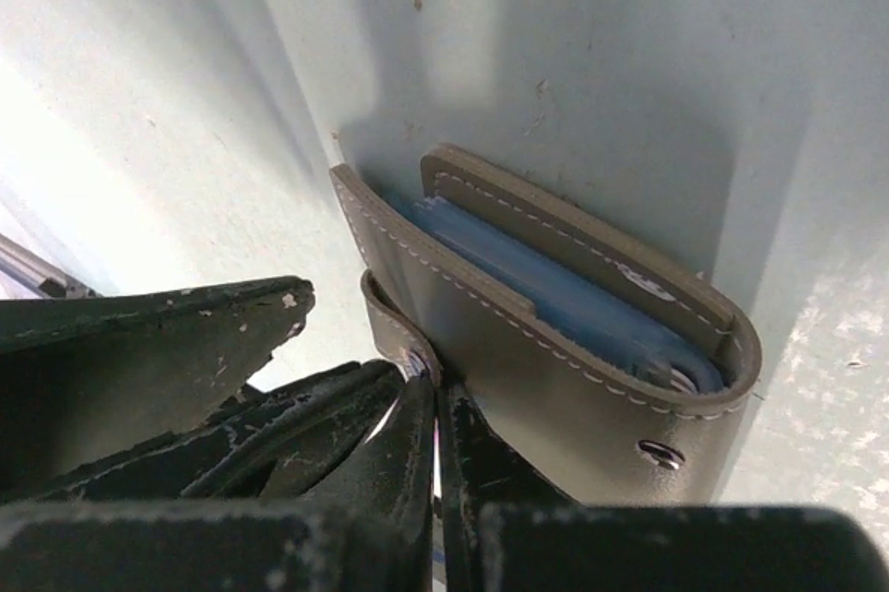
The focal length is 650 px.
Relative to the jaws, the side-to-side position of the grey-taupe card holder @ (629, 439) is 0.027 m right.
